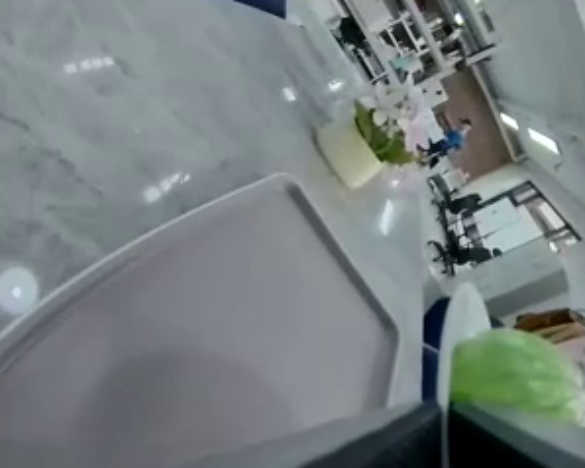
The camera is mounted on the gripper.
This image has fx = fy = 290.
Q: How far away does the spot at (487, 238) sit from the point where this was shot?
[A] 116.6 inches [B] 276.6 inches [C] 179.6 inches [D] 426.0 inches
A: [C]
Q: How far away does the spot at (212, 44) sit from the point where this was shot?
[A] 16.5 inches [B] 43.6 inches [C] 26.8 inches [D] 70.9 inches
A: [A]
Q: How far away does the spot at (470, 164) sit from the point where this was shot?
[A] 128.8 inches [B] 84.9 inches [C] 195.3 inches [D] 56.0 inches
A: [C]
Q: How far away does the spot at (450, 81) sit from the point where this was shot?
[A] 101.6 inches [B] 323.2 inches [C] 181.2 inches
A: [C]
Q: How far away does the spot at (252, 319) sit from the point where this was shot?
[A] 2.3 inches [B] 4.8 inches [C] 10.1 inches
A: [C]
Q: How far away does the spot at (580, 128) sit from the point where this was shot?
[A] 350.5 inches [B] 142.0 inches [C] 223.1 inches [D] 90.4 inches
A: [D]
